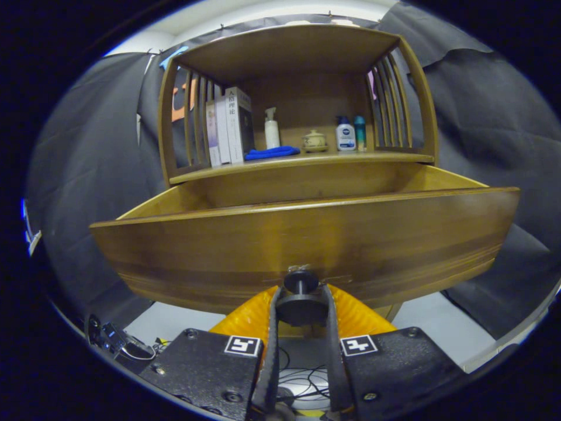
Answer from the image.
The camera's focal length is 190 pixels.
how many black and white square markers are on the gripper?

there are two of them.

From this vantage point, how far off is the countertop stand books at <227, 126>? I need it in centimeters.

~46.4 cm

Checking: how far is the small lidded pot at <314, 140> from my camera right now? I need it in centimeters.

~53.2 cm

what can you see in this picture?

wooden shelf, open drawer, books, bottles, dark curtains, gripper

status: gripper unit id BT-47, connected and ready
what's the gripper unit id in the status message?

BT-47

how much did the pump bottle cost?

i can't tell the price of the pump bottle from a photo.

